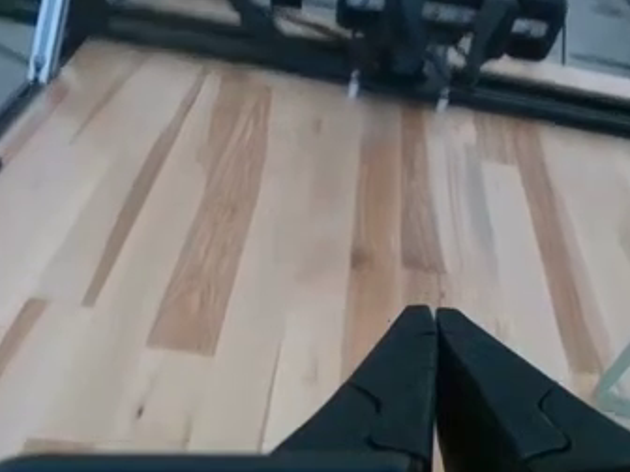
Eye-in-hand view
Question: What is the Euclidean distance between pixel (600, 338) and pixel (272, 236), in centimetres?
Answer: About 28.3 cm

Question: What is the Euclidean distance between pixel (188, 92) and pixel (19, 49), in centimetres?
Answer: About 18.7 cm

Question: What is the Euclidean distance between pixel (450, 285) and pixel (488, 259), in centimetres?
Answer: About 5.5 cm

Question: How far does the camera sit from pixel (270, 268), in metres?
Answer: About 0.491 m

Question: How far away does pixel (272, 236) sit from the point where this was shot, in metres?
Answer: About 0.517 m

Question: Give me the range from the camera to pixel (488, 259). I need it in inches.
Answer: About 21.0 in

